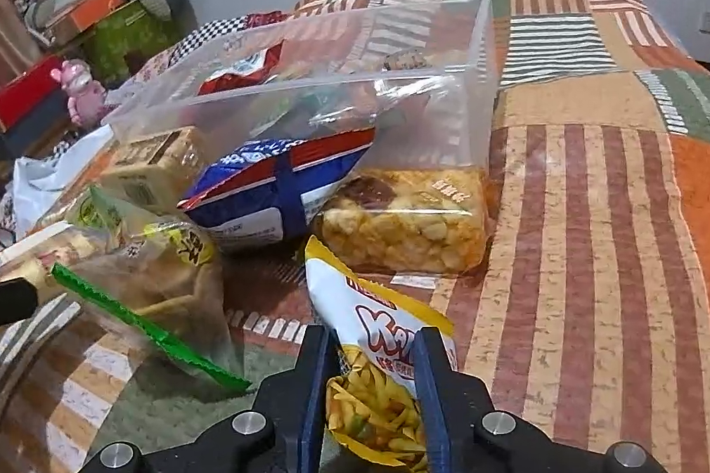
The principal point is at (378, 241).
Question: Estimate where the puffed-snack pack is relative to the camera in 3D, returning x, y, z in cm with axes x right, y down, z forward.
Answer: (1.7, -0.7, 17.9)

